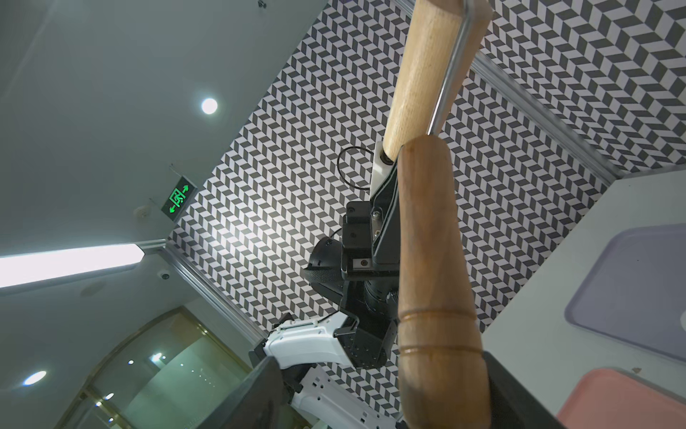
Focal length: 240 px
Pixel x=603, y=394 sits 0.343 m from the camera.
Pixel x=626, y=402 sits 0.318 m from the camera.
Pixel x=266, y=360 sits 0.095 m from the camera.
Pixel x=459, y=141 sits 0.683 m from the camera.
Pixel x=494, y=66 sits 0.637 m from the camera.
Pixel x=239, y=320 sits 0.791 m from the camera.
